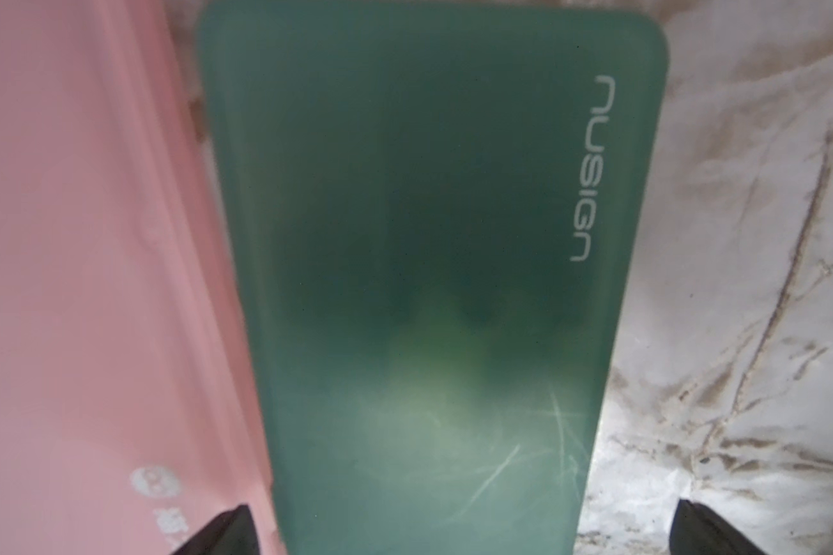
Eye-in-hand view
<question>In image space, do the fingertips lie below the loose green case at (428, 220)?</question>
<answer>Yes.</answer>
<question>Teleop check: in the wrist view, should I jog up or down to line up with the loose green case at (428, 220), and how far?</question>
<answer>Around 6.5 cm up, I think.</answer>
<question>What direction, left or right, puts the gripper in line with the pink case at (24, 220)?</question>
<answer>That's left.</answer>
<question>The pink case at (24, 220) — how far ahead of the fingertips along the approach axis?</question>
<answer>Roughly 0.9 cm.</answer>
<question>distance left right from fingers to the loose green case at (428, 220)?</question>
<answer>That's 0.6 cm to the left.</answer>
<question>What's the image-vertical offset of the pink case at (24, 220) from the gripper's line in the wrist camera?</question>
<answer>Shift 6.4 cm up to line up.</answer>
